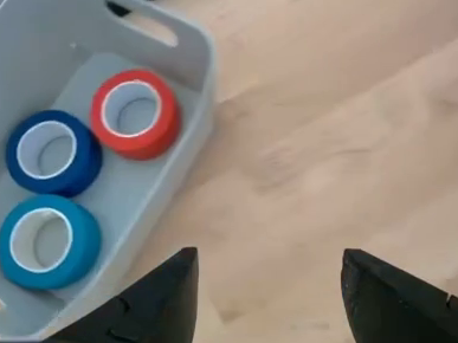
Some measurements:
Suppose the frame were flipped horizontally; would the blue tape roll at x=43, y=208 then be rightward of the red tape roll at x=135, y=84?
yes
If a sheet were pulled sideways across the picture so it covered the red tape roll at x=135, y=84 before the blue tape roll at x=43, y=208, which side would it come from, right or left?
right
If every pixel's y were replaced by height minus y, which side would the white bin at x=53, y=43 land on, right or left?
left
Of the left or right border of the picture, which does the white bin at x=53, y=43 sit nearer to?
left
